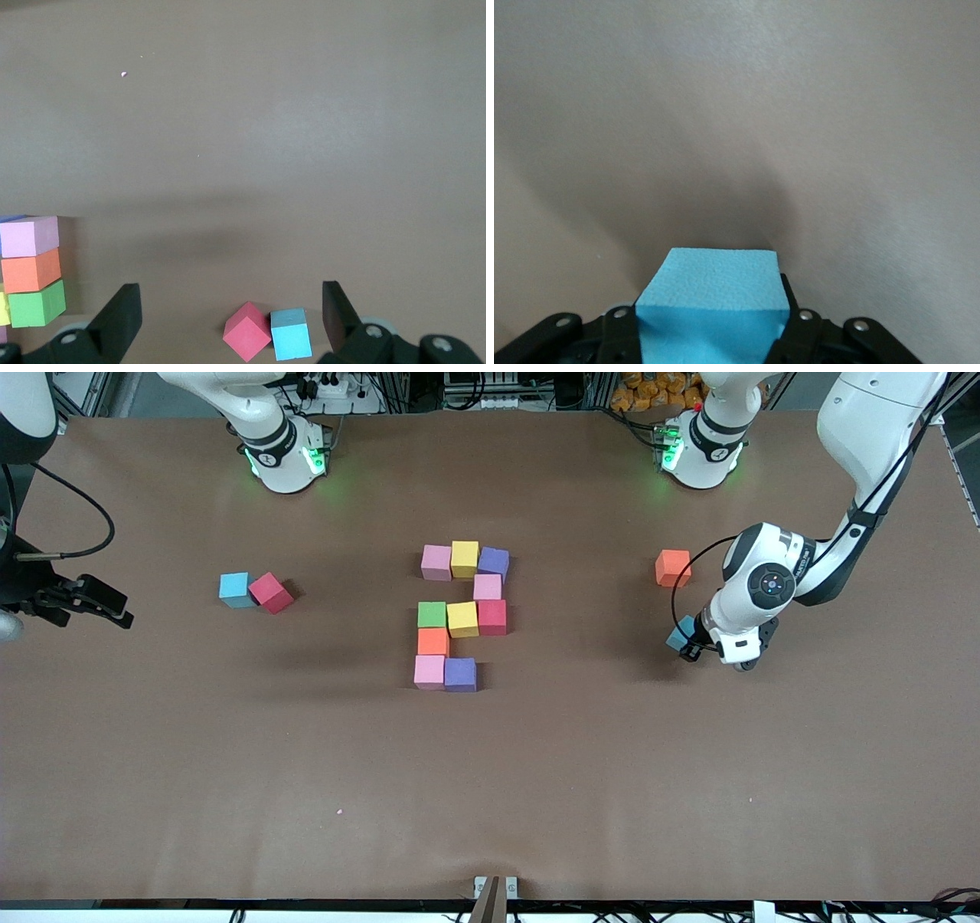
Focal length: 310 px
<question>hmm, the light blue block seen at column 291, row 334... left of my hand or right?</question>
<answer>right</answer>
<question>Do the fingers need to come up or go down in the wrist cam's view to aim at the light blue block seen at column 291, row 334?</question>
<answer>down</answer>
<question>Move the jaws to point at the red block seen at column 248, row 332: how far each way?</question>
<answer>0.007 metres right, then 0.249 metres down</answer>
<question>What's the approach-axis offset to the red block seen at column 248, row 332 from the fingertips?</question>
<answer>0.330 metres</answer>
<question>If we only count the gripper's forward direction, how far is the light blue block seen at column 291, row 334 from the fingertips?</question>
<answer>0.330 metres</answer>
